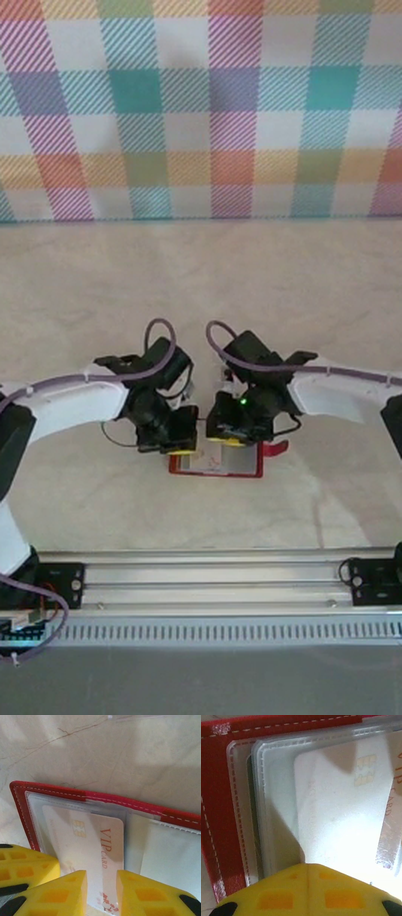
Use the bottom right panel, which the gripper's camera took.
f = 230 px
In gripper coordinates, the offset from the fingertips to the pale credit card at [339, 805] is one centimetre right, three centimetres up and zero centimetres forward.
